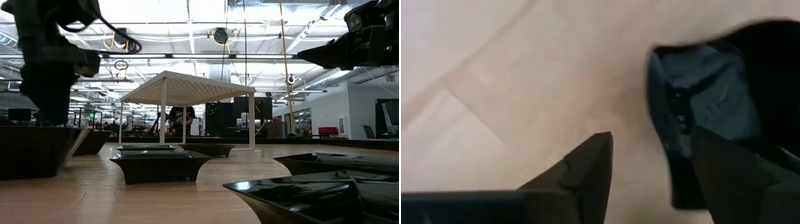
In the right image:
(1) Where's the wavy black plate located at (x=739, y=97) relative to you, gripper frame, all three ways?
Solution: right 0.053 metres / up 0.006 metres / forward 0.032 metres
